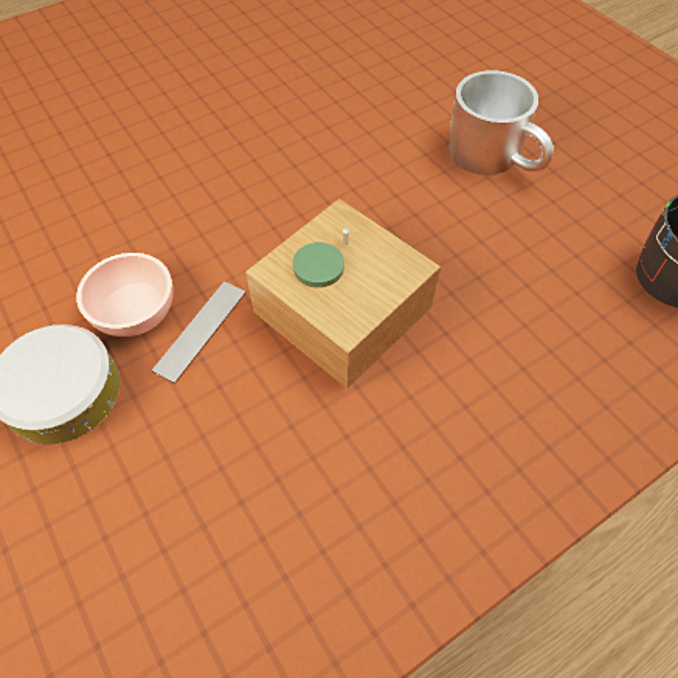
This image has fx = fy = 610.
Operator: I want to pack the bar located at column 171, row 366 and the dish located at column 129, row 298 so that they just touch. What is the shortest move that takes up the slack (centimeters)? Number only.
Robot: 2
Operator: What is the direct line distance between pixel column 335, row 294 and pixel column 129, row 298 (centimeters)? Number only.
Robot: 18
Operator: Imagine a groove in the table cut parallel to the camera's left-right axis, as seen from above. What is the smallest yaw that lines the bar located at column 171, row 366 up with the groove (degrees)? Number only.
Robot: 61
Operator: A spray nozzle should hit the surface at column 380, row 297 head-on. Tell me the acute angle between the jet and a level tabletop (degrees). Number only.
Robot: 90
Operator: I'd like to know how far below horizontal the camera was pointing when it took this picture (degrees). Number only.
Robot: 58
